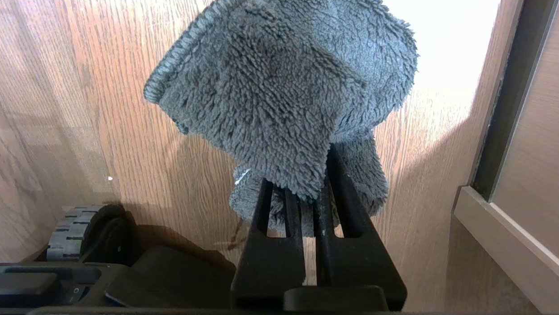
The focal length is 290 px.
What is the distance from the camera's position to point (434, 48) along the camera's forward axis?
413mm

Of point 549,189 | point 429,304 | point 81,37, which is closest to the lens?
point 549,189

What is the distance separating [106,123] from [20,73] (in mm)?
138

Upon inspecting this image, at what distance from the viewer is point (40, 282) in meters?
0.33

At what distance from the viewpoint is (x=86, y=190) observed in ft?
1.68

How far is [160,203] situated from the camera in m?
0.52

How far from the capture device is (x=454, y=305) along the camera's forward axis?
62.6 cm

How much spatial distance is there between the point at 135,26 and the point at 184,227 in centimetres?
34.7

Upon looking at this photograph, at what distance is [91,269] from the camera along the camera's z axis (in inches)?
14.21

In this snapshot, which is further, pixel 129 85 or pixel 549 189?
pixel 129 85

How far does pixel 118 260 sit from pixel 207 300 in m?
0.17

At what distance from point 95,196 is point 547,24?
2.355ft

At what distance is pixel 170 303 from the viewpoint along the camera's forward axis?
36.6 cm

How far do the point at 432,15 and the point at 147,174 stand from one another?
0.51 metres

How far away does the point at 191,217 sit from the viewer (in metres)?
0.53

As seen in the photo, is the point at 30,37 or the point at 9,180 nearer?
the point at 30,37

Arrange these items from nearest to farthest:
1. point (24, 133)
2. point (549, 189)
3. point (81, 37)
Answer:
point (549, 189), point (81, 37), point (24, 133)

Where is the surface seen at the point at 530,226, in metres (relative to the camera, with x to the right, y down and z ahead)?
(0.324, 0.089, 0.369)

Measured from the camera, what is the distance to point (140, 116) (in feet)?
1.50

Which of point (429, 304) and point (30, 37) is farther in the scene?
point (429, 304)

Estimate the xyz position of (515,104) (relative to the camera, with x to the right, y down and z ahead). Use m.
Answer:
(0.325, -0.072, 0.394)

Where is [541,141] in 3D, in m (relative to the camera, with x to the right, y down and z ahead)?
(0.324, -0.020, 0.353)

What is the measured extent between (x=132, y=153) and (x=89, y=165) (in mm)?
84
